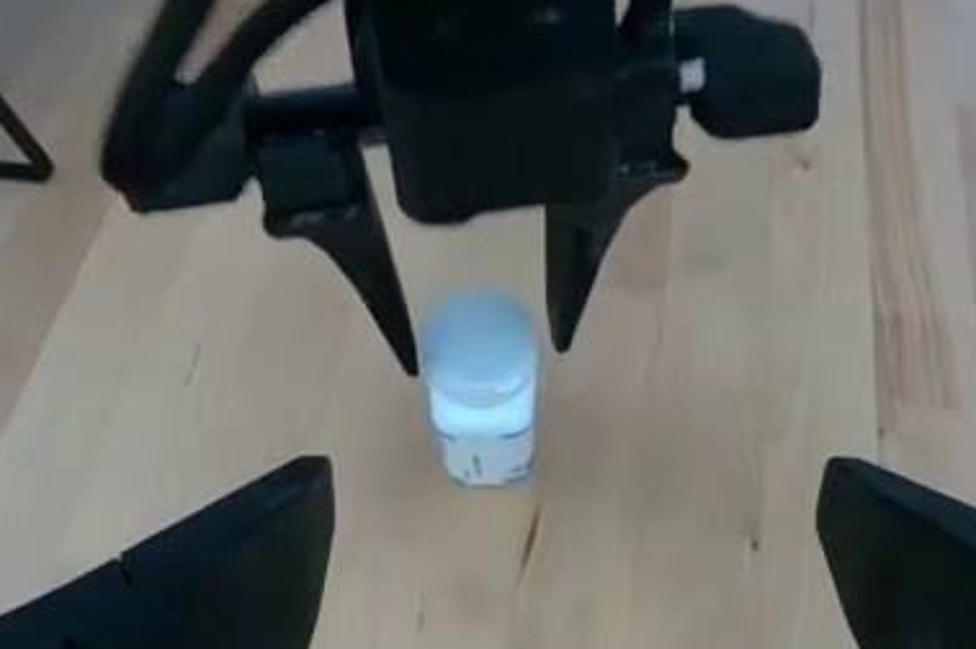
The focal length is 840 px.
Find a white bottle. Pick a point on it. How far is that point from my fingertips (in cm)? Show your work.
Where the fingertips would meet: pixel (574, 508), depth ≈ 11.0 cm
White bottle: pixel (480, 356), depth ≈ 27.9 cm
Forward = object depth - fingertip depth = 27.9 - 11.0 = 16.9 cm
Right of the fingertips ≈ -1.6 cm
Down from the fingertips ≈ -2.1 cm
Straight-line distance = √(forward² + right² + down²) = √(16.9² + (-1.6)² + (-2.1)²) = 17.1 cm
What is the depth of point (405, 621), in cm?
32.3
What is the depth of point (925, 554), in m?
0.082
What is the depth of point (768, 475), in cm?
34.4
